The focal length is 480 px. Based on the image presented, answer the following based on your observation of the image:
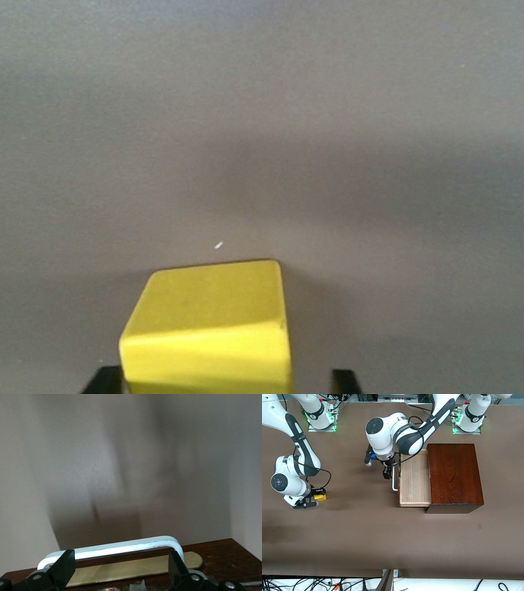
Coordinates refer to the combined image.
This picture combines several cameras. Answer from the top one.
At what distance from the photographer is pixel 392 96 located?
166 mm

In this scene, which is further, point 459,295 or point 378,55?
point 459,295

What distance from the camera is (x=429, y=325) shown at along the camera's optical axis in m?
0.19

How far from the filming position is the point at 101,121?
170 mm

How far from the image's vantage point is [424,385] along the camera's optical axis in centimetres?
19.5

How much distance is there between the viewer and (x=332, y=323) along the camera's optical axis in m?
0.19

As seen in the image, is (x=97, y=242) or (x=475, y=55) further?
(x=97, y=242)

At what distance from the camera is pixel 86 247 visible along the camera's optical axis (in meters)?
0.18

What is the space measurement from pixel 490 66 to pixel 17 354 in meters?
0.21

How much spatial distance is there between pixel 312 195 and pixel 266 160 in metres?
0.02

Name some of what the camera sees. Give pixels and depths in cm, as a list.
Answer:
- yellow block (211, 363): 13.8 cm

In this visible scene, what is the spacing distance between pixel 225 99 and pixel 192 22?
0.090 feet

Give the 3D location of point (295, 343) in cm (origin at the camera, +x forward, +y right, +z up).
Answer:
(19.1, 1.4, -6.0)

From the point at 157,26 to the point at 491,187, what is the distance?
0.13 m

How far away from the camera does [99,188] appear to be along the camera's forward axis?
6.95 inches

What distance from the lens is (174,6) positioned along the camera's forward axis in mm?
160

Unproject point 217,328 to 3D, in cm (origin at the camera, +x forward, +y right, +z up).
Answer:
(13.9, -1.3, -3.9)
